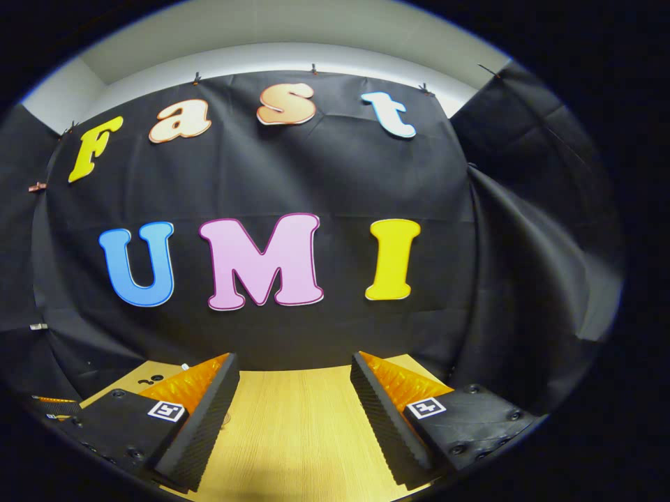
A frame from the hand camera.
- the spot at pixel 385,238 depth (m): 0.680
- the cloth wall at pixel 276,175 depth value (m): 0.598
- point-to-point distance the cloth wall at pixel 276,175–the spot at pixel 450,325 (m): 0.897
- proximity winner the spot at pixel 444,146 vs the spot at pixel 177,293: spot at pixel 177,293
